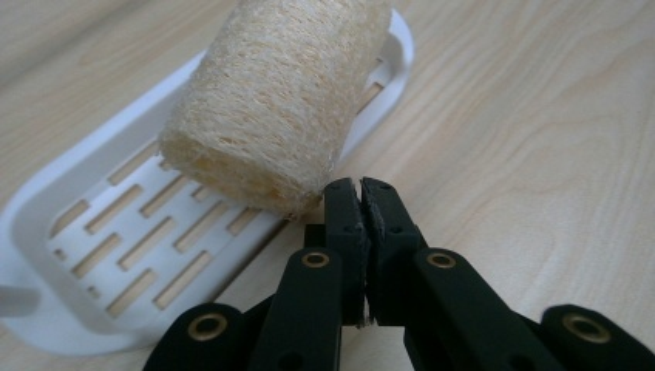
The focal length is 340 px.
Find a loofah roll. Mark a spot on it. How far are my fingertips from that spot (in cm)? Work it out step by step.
Where the fingertips would meet: pixel (356, 208), depth: about 11.4 cm
Loofah roll: pixel (254, 135), depth: about 8.7 cm
Forward = object depth - fingertip depth = 8.7 - 11.4 = -2.7 cm
Right of the fingertips: about -2.9 cm
Down from the fingertips: about -2.1 cm
Total distance = sqrt(forward^2 + right^2 + down^2) = sqrt((-2.7)^2 + (-2.9)^2 + (-2.1)^2) = 4.5 cm
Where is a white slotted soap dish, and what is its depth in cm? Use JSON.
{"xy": [128, 243], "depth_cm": 11.3}
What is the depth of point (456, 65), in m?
0.152
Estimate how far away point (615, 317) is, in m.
0.114
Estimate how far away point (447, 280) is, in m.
0.064
